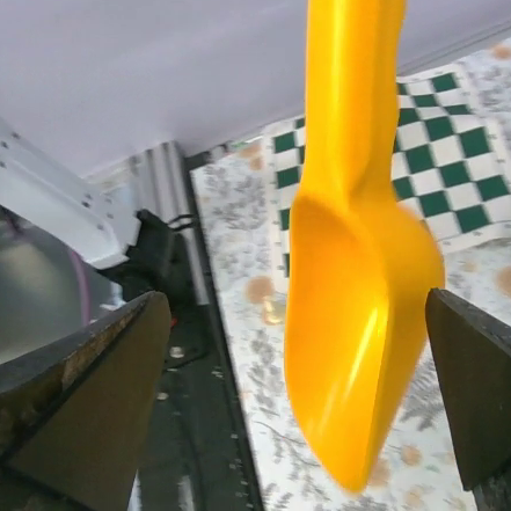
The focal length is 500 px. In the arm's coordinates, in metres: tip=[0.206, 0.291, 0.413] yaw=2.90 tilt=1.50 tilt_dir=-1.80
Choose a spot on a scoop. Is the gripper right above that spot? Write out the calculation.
Scoop: pixel (367, 267)
Spot straight below the gripper: (319, 339)
Offset right in the picture ≈ 0.023 m
Offset up in the picture ≈ 0.009 m
Picture right, in the arm's axes = (cos(yaw), sin(yaw)) = (cos(2.90), sin(2.90)) = (-0.971, 0.239)
Picture up, in the arm's axes = (-sin(yaw), cos(yaw)) = (-0.239, -0.971)
Move = offset right × picture right + offset up × picture up = 0.023 × (-0.971, 0.239) + 0.009 × (-0.239, -0.971) = (-0.024, -0.003) m
Target = tip + move = (0.206, 0.291) + (-0.024, -0.003) = (0.182, 0.288) m
Distance to move = √((-0.024)² + (-0.003)²) = 0.024 m
Lined up (within 0.02 m)? 0.024 ≥ 0.02, so no
